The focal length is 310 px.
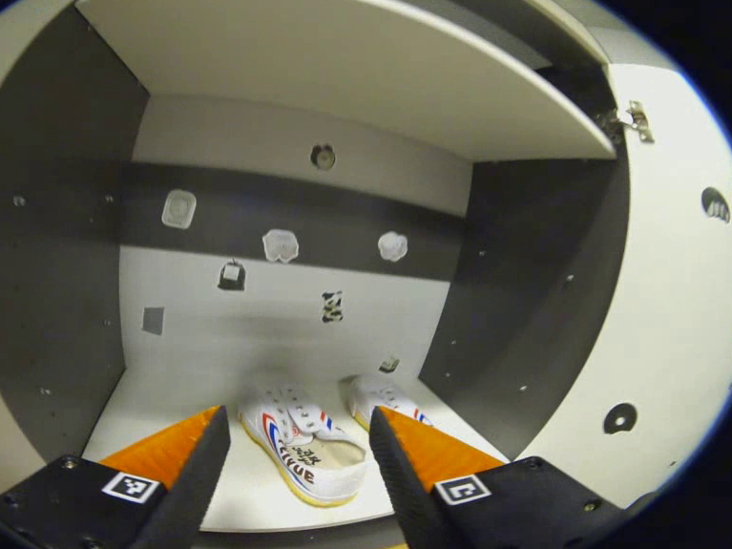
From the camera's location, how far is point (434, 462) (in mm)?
92

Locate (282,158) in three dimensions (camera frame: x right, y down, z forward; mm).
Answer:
(-94, -160, 333)

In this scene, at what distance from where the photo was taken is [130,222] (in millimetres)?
277

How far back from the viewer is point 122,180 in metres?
0.25

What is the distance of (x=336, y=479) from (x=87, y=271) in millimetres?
309

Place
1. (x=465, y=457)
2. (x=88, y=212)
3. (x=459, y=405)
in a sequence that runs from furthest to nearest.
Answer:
(x=459, y=405) > (x=88, y=212) > (x=465, y=457)

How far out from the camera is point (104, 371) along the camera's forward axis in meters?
0.23

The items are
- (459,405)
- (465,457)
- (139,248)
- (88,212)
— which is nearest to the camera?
(465,457)

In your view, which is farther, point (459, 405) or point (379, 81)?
point (459, 405)

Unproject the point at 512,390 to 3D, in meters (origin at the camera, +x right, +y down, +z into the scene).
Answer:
(0.195, 0.161, 0.333)

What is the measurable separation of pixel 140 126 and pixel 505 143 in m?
0.45

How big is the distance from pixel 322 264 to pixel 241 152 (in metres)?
0.19

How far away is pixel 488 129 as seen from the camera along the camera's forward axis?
297mm

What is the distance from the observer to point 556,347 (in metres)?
0.29

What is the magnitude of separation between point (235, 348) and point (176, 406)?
123 millimetres

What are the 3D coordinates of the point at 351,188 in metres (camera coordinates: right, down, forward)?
(-0.015, -0.124, 0.376)

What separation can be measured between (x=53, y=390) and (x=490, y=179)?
1.920 feet

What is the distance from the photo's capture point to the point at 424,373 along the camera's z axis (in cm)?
50.8

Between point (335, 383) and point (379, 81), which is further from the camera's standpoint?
point (335, 383)

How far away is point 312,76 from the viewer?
23.2 cm

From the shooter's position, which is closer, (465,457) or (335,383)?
(465,457)

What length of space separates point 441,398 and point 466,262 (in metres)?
0.25

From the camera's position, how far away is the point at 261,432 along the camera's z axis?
0.25m
